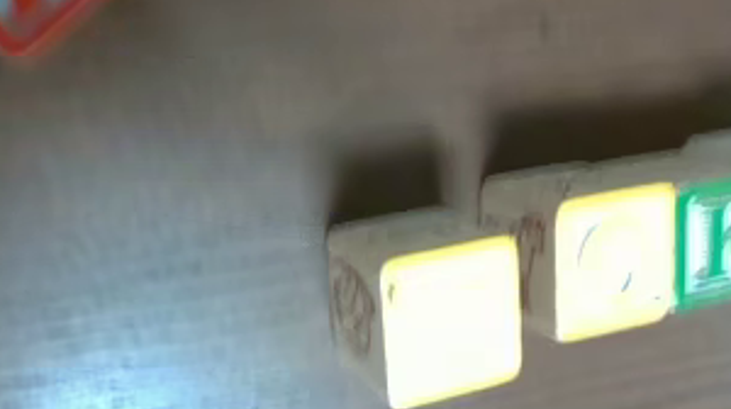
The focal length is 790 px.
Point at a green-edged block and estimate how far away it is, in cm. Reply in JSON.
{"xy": [724, 210], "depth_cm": 17.4}
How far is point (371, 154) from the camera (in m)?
0.178
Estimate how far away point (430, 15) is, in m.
0.177
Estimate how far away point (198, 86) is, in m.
0.163
